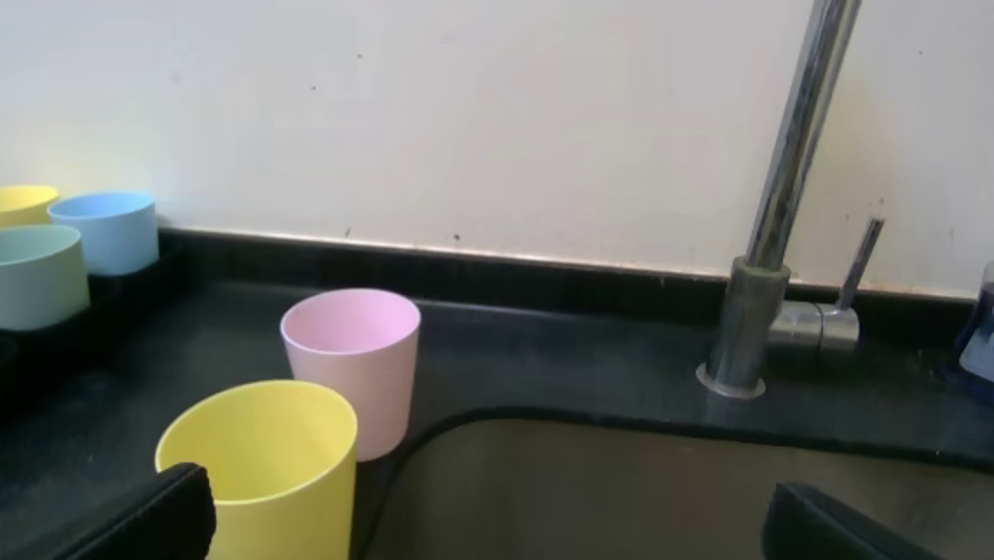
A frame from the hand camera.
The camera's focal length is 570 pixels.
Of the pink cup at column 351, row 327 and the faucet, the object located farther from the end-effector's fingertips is the faucet.
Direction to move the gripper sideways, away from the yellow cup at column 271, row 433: right.
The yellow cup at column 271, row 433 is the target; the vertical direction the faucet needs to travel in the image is down.
